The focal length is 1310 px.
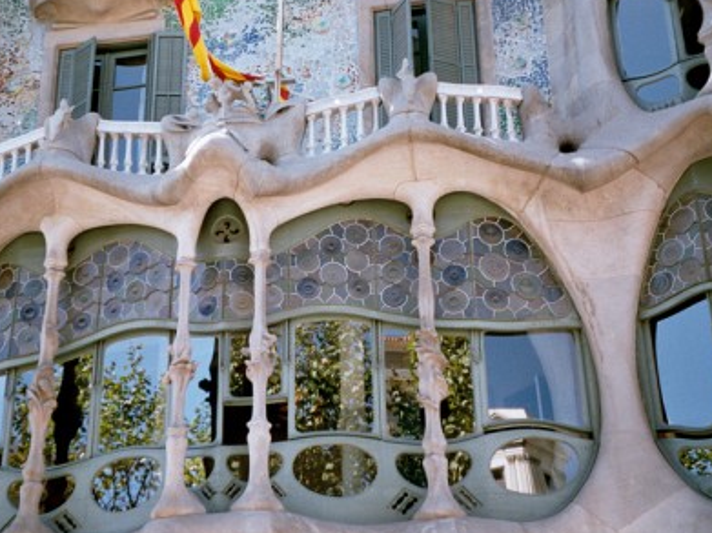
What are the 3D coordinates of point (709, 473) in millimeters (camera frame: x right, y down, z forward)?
(2914, 1715, 10908)

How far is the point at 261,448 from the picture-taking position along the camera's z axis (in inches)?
425

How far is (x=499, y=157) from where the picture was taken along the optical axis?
1188 cm

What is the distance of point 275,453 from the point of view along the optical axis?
11216 mm

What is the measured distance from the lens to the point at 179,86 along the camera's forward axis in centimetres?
1447

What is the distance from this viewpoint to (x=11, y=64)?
1487cm

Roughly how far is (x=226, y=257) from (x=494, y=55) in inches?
152

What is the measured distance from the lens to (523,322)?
11.8 metres

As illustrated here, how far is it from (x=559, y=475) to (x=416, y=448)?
4.08 ft

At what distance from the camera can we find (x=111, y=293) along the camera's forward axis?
1233 cm

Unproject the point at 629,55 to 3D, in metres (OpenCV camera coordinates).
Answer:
(2.66, -2.06, 12.93)

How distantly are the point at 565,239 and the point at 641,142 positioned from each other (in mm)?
1085

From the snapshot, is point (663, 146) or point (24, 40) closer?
point (663, 146)

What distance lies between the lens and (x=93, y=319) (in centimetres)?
1224

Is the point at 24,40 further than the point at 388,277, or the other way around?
the point at 24,40

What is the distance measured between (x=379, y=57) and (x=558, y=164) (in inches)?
121

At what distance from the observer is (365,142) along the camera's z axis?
11.9 metres

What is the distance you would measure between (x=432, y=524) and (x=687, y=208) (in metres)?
3.79

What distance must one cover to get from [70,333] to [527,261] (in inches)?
171

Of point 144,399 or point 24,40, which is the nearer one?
point 144,399

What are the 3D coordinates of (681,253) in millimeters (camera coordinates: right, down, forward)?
(2884, -111, 11735)
